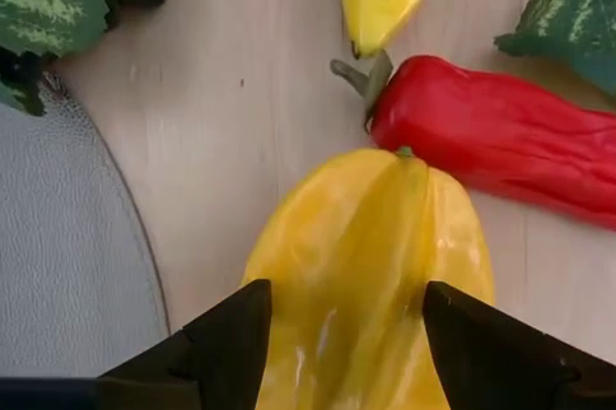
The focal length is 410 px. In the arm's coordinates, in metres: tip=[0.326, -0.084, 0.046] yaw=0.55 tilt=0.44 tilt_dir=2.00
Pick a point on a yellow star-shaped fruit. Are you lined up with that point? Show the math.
Yellow star-shaped fruit: pixel (371, 287)
Spot straight below the gripper: (348, 305)
Error right in the picture ~ 0.005 m
Error up in the picture ~ 0.005 m
Picture right, in the arm's axes = (cos(yaw), sin(yaw)) = (cos(0.55), sin(0.55)) = (0.853, 0.523)
Picture up, in the arm's axes = (-sin(yaw), cos(yaw)) = (-0.523, 0.853)
Move = error right * picture right + error up * picture up = 0.005 * (0.853, 0.523) + 0.005 * (-0.523, 0.853) = (0.002, 0.007) m
Target = tip + move = (0.326, -0.084) + (0.002, 0.007) = (0.328, -0.077) m
Length of the move = sqrt(0.002**2 + 0.007**2) = 0.007 m
Lined up (within 0.02 m)? 0.007 < 0.02, so yes
